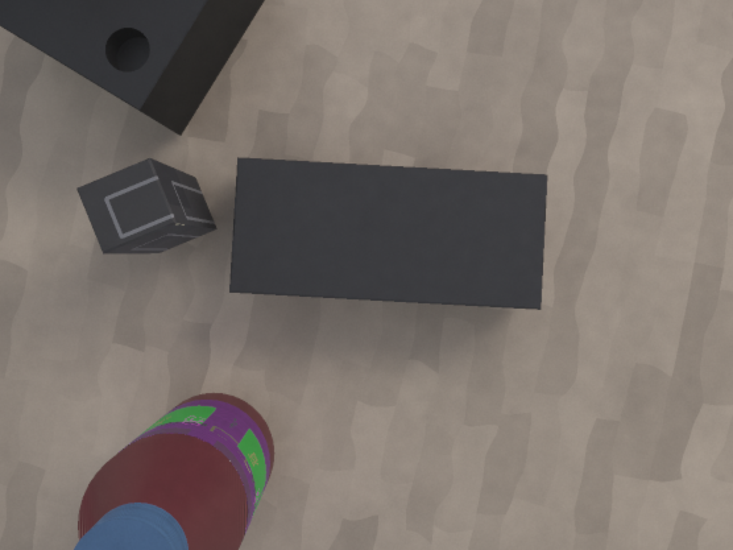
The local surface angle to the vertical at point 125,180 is 90°.
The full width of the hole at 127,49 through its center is 0.6 inches.
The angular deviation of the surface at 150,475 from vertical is 30°.
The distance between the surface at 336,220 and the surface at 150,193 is 2.8 inches.
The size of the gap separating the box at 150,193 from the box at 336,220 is 0.5 inches.
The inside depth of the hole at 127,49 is 0.5 inches.
